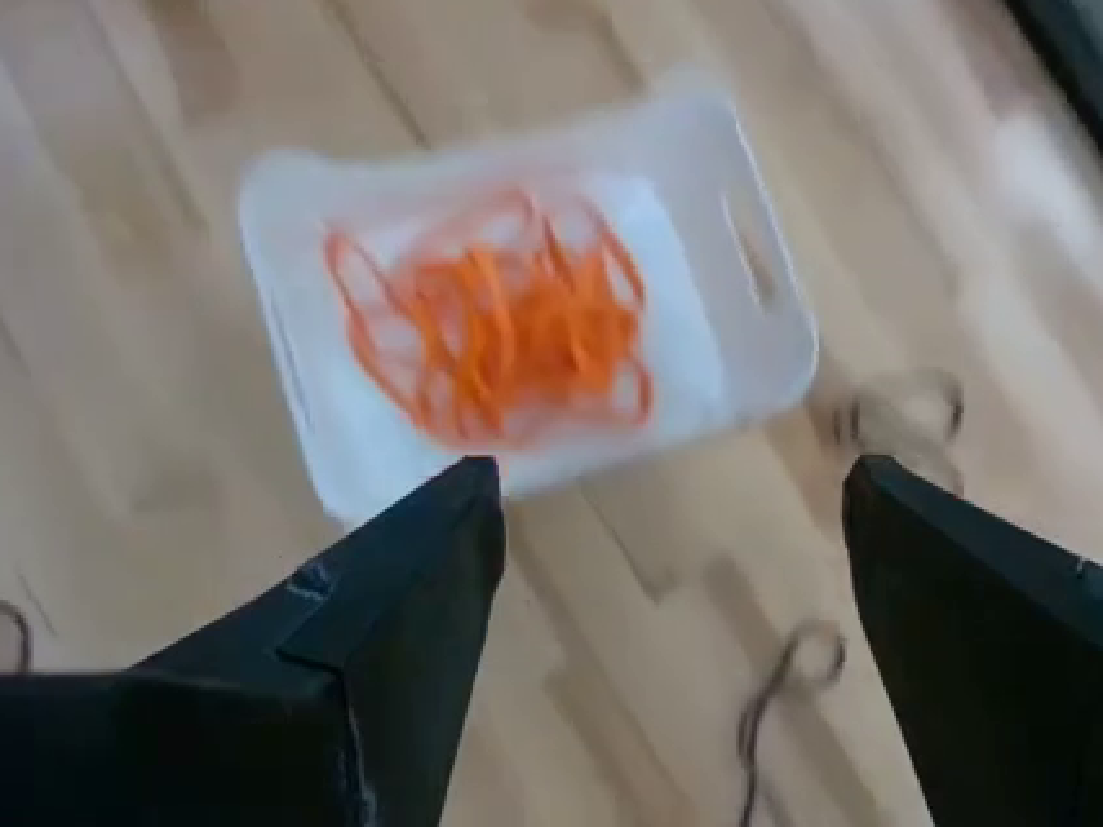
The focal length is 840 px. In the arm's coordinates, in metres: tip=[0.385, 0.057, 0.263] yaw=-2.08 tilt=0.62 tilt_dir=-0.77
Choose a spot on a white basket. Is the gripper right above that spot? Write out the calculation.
White basket: at (729, 321)
Going straight down, the gripper lands at: (523, 545)
Gap right in the picture ≈ 0.094 m
Gap up in the picture ≈ 0.103 m
Picture right, in the arm's axes = (cos(yaw), sin(yaw)) = (cos(-2.08), sin(-2.08)) = (-0.487, -0.873)
Picture up, in the arm's axes = (-sin(yaw), cos(yaw)) = (0.873, -0.487)
Move = gap right × picture right + gap up × picture up = 0.094 × (-0.487, -0.873) + 0.103 × (0.873, -0.487) = (0.044, -0.132) m
New position = tip + move = (0.385, 0.057) + (0.044, -0.132) = (0.429, -0.075) m
Distance to move = √(0.044² + (-0.132)²) = 0.139 m
Lined up (within 0.02 m)? 0.139 ≥ 0.02, so no
